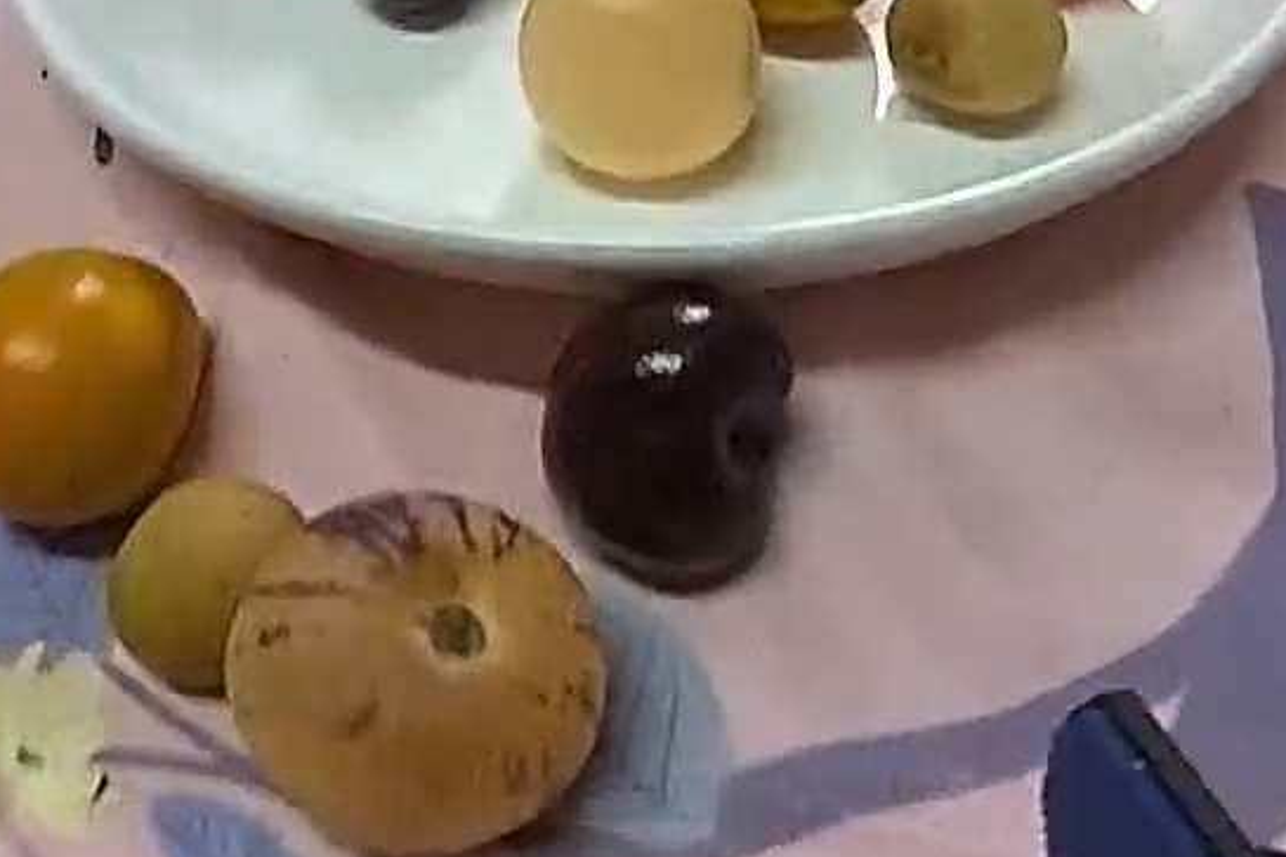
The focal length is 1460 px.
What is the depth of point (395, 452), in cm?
20.5
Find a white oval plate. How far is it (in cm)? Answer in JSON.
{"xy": [1211, 93], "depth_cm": 18.3}
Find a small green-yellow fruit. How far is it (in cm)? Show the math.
Pixel: (189, 577)
Opposite edges: (144, 667), (241, 481)
Size in the image = √((241 − 144)² + (667 − 481)²) = 210 px
Real size ≈ 2.7 cm
Depth = focal length × real size ÷ size in the image = 1460 × 2.7 ÷ 210 = 18.8 cm
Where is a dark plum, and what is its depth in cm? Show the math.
Pixel: (668, 435)
Opposite edges: (631, 578), (701, 284)
Size in the image = √((701 − 631)² + (578 − 284)²) = 302 px
Real size ≈ 3.8 cm
Depth = focal length × real size ÷ size in the image = 1460 × 3.8 ÷ 302 = 18.4 cm
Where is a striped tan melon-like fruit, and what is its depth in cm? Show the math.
Pixel: (421, 711)
Opposite edges: (219, 674), (608, 688)
Size in the image = √((608 − 219)² + (688 − 674)²) = 389 px
Real size ≈ 4.3 cm
Depth = focal length × real size ÷ size in the image = 1460 × 4.3 ÷ 389 = 16.1 cm
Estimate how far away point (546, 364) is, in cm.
21.2
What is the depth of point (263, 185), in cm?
19.8
